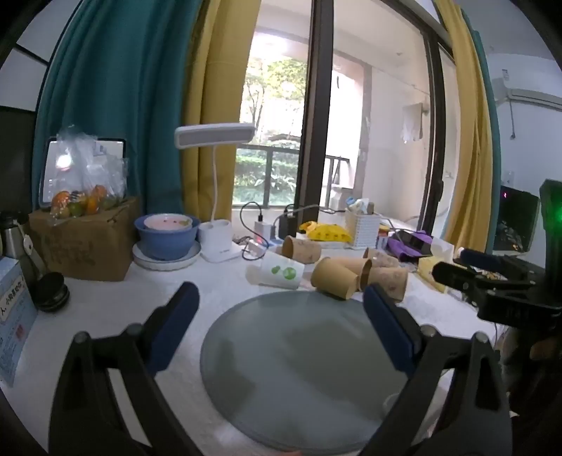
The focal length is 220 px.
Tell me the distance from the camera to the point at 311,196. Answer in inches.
The point at 311,196 sits about 28.7in away.
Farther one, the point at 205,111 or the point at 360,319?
Probably the point at 205,111.
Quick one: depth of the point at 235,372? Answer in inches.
Looks like 8.5in.
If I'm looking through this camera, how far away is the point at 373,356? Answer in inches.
I'd estimate 9.9in.
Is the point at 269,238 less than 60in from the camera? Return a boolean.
True
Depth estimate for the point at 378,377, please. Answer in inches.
Its depth is about 8.3in.
